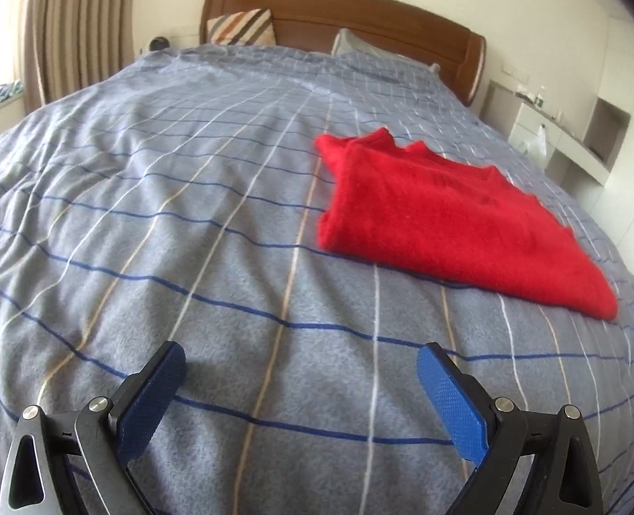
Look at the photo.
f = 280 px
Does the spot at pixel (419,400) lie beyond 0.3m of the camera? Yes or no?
no
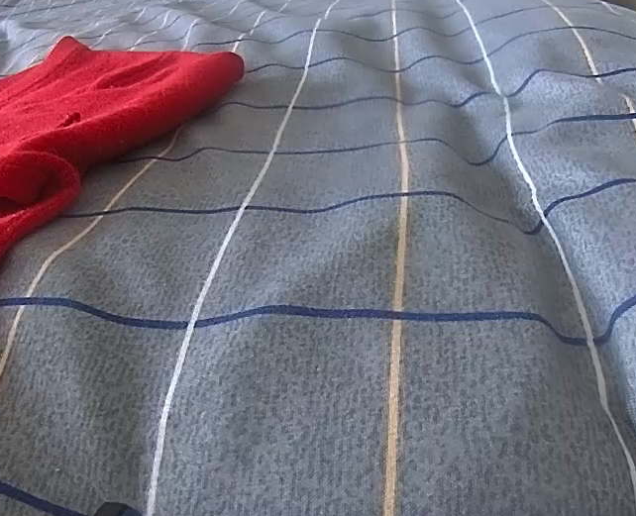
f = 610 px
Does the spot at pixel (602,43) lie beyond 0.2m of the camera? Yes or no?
yes
